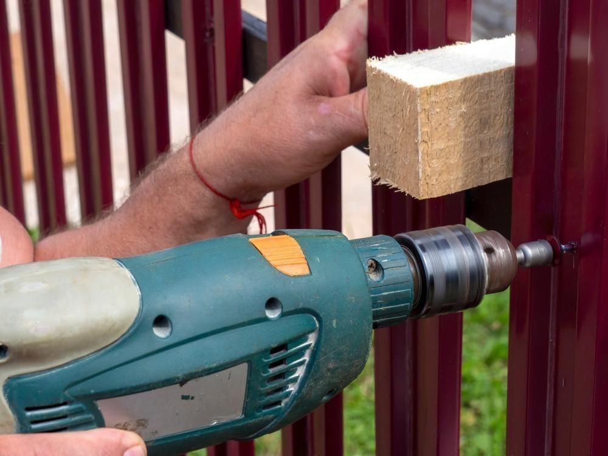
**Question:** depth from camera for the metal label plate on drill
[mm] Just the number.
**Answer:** 694

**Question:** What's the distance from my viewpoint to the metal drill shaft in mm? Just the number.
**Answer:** 705

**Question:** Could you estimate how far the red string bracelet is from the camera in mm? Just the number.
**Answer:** 963

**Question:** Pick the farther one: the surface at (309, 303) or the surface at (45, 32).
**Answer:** surface at (45, 32)

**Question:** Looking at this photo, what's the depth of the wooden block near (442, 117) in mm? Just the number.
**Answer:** 705

